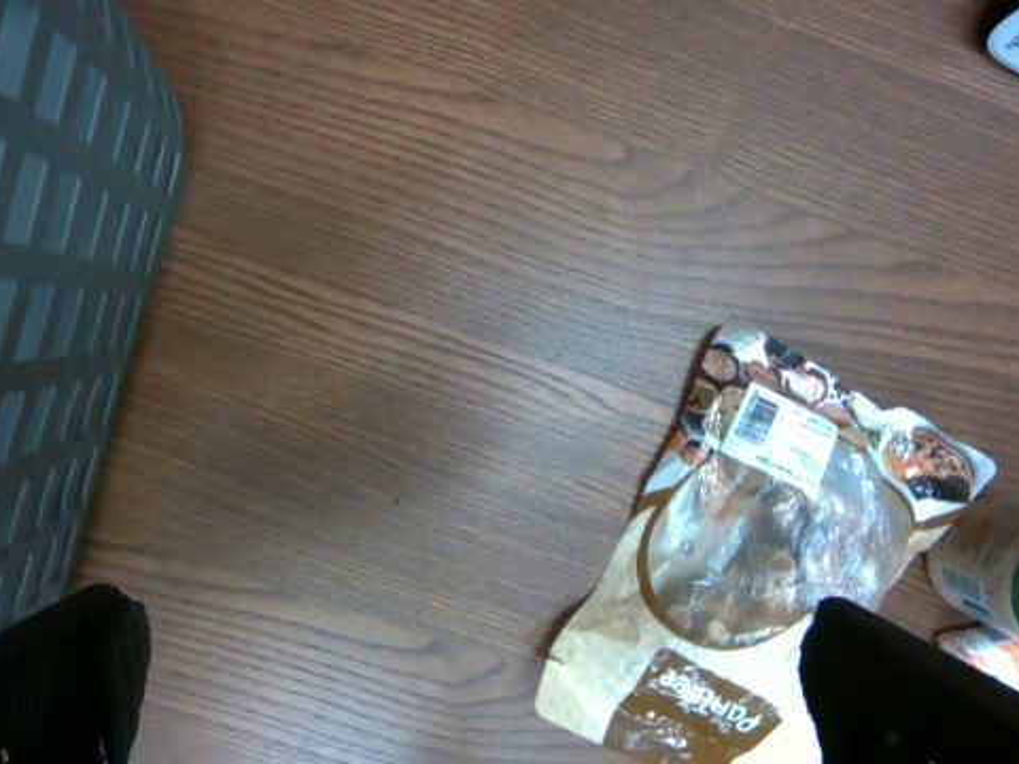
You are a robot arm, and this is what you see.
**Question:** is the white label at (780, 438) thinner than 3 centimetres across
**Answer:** No

